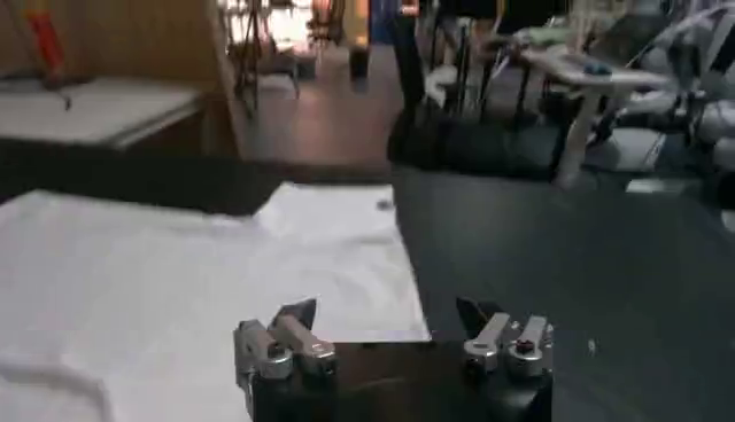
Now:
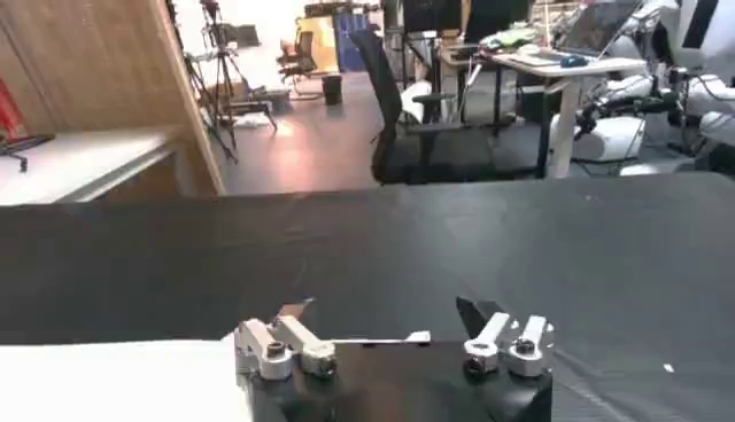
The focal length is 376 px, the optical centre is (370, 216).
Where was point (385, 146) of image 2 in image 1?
[402, 128]
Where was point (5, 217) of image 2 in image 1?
[52, 153]
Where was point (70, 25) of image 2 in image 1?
out of view
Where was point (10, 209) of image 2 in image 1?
[56, 146]
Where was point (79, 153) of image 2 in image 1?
[115, 99]
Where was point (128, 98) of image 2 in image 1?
[162, 50]
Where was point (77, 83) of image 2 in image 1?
[116, 29]
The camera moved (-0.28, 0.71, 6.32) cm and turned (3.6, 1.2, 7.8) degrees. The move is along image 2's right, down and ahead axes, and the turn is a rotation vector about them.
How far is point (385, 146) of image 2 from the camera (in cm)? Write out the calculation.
Match in image 1: (402, 128)
Lens distortion: small
With the camera's turn undone = (402, 128) rotated by (-3.6, -1.2, -7.8) degrees = (383, 150)
Parallax in y = 150 - 146 = 4 px, too small to triangulate
Estimated depth ≈ 158.8 cm
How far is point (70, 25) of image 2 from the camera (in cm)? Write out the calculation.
Match in image 1: out of view, so can't triangulate
Estimated depth ≈ 121.7 cm
